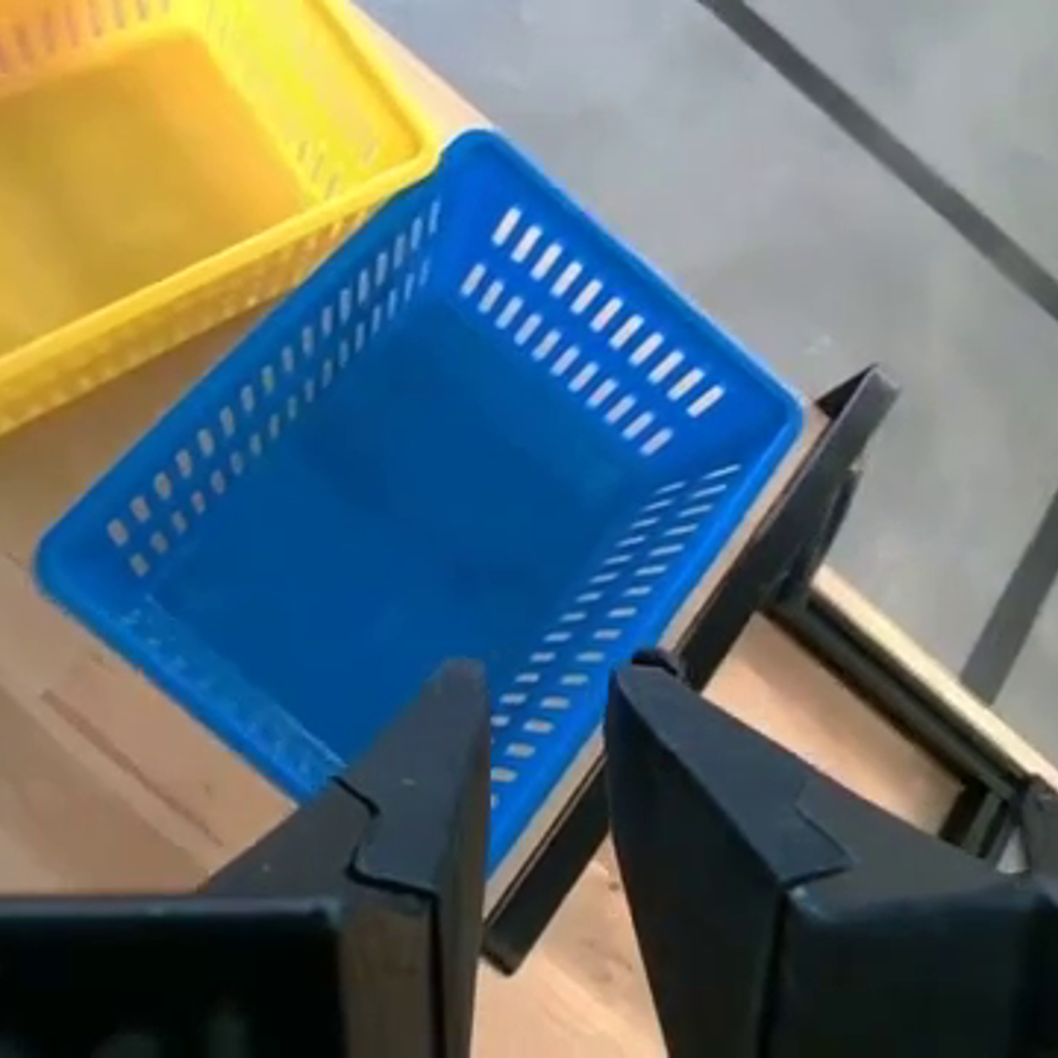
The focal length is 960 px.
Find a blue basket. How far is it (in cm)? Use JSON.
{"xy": [454, 474], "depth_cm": 27.9}
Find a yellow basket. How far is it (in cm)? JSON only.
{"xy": [16, 180], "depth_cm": 26.8}
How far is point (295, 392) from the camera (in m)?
0.25
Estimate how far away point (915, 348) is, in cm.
169.1
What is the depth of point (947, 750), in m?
0.46
